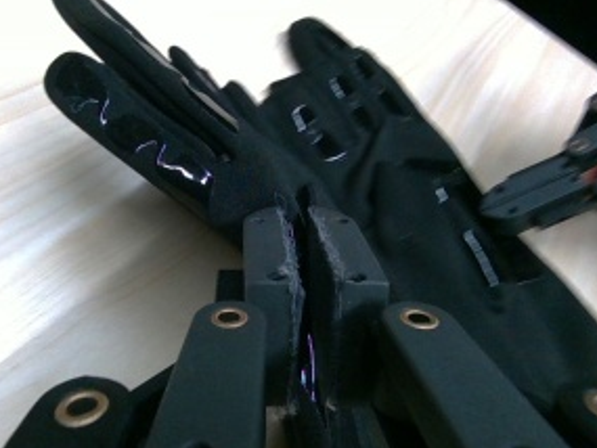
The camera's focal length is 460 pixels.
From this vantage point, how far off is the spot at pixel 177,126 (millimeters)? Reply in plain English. Its depth is about 125 mm.
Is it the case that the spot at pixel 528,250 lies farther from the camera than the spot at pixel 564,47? no
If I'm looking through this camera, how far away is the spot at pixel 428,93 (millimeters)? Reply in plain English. 279 mm, roughly.
